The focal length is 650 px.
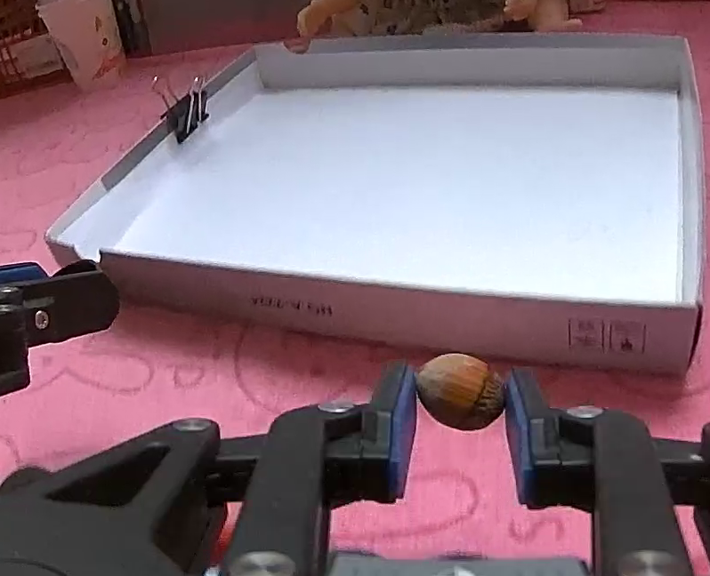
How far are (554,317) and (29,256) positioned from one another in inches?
12.52

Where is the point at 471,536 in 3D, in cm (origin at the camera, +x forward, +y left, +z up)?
(19.4, -3.4, -7.8)

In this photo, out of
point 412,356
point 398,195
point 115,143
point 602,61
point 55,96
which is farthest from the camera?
point 55,96

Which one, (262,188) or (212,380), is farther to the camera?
(262,188)

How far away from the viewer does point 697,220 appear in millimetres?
225

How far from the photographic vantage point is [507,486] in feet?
0.67

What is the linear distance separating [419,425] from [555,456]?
13.7 centimetres

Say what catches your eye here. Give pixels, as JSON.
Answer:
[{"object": "nut", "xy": [460, 379]}]

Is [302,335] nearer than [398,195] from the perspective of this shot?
Yes

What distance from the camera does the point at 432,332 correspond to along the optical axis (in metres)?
0.24

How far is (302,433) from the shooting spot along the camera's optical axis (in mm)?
94

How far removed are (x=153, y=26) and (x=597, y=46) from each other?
0.44 m

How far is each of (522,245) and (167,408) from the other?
0.547ft

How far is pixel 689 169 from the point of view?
10.72 inches

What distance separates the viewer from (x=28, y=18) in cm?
60.9

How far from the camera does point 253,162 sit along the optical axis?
0.39 meters

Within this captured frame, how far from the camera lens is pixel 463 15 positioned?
467mm

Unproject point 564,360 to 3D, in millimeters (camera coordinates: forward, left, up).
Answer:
(228, -74, -27)
